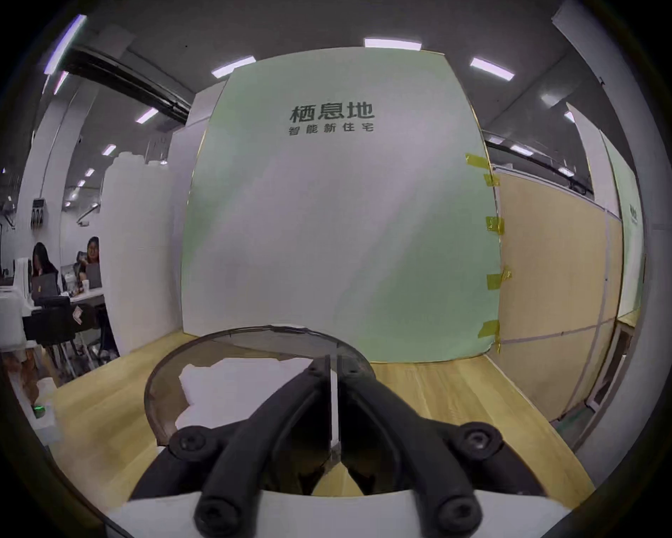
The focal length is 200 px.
Question: How far is the surface at (x=444, y=339) from the surface at (x=361, y=234)? Report lengths in metres. Answer in a sentence.
Answer: The distance from the surface at (x=444, y=339) to the surface at (x=361, y=234) is 0.408 meters.

Question: Range to the surface at (x=255, y=286)? Report lengths in metres. Answer in a sentence.
Answer: The photo places the surface at (x=255, y=286) at a depth of 0.602 meters.

Question: Could you estimate how far the surface at (x=331, y=176) is from the camera? Report lengths in metres. Tell me briefly.
Answer: The surface at (x=331, y=176) sits 0.582 meters from the camera.

